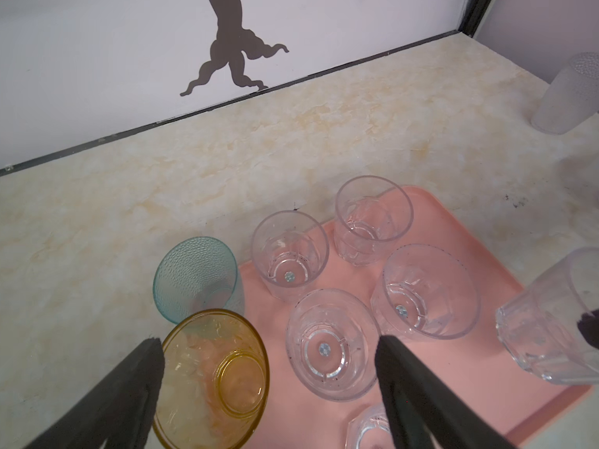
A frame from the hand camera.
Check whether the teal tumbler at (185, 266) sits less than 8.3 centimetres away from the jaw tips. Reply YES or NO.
NO.
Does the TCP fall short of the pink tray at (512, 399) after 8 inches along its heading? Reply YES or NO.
NO.
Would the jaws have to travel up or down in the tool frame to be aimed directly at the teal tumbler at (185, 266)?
Down.
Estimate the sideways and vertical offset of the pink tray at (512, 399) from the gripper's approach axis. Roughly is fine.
25 centimetres to the right / 20 centimetres down.
